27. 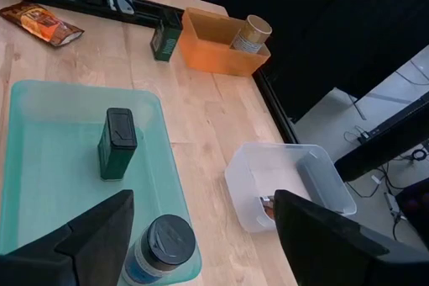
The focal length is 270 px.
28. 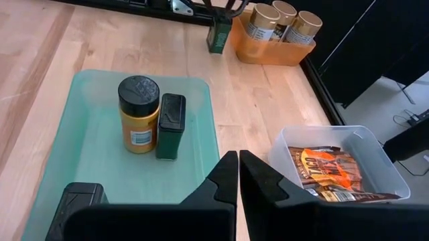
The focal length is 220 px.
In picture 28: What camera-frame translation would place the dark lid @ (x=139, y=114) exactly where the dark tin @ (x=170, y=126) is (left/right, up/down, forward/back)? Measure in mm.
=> right 32 millimetres, down 13 millimetres and forward 14 millimetres
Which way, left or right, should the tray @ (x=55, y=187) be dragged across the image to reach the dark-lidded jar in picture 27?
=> right
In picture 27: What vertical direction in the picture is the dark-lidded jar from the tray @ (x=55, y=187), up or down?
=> down
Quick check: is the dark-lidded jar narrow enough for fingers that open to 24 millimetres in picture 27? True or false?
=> false
